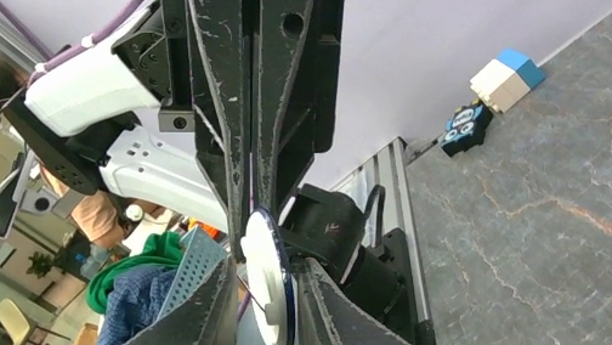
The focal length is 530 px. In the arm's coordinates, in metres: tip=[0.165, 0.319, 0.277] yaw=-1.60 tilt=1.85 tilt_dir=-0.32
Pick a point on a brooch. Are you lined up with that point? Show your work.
Brooch: at (271, 304)
Spot straight below the gripper: (267, 267)
Error right in the picture ≈ 0.002 m
Error up in the picture ≈ -0.019 m
Picture right, in the arm's axes = (cos(yaw), sin(yaw)) = (cos(-1.60), sin(-1.60)) = (-0.029, -1.000)
Picture up, in the arm's axes = (-sin(yaw), cos(yaw)) = (1.000, -0.029)
Move = error right * picture right + error up * picture up = 0.002 * (-0.029, -1.000) + (-0.019) * (1.000, -0.029) = (-0.019, -0.001) m
Target = tip + move = (0.165, 0.319) + (-0.019, -0.001) = (0.146, 0.318) m
Distance to move = sqrt((-0.019)^2 + (-0.001)^2) = 0.019 m
Lined up (within 0.02 m)? 0.019 < 0.02, so yes
